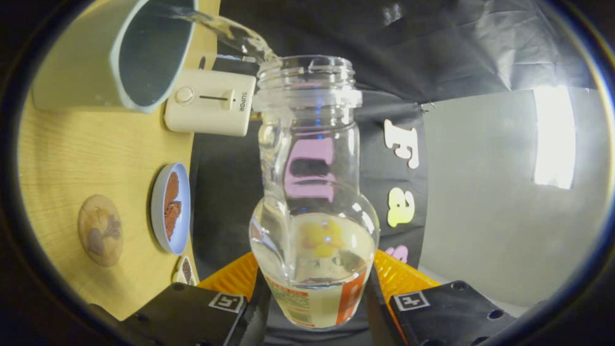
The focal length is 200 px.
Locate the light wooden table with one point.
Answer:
(74, 157)

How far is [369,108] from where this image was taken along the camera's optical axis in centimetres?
114.7

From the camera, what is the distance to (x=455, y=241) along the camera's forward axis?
1259 millimetres

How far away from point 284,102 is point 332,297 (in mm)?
103

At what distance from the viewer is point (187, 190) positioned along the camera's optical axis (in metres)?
0.406

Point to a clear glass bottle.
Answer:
[311,181]

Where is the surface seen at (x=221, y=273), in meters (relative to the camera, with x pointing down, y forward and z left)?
(0.067, 0.098, 0.051)

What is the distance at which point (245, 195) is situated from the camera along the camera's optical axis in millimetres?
755

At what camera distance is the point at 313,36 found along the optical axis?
0.671 m

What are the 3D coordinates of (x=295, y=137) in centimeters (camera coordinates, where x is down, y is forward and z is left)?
(-1.5, 7.4, 0.4)

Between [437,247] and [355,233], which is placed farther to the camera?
[437,247]

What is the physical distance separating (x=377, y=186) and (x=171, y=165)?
3.229ft

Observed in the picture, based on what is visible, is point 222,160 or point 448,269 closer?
point 222,160

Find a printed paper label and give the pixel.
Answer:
(316, 303)

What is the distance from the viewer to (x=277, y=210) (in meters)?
0.083

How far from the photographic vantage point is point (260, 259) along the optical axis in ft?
0.286

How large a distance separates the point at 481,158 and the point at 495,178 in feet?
0.703

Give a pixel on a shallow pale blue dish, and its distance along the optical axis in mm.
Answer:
(170, 206), 304 mm

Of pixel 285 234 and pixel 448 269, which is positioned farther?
pixel 448 269

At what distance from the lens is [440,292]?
6.1 cm

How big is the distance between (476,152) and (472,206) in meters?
0.480

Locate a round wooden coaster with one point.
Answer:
(101, 231)

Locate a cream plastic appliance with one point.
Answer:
(210, 101)
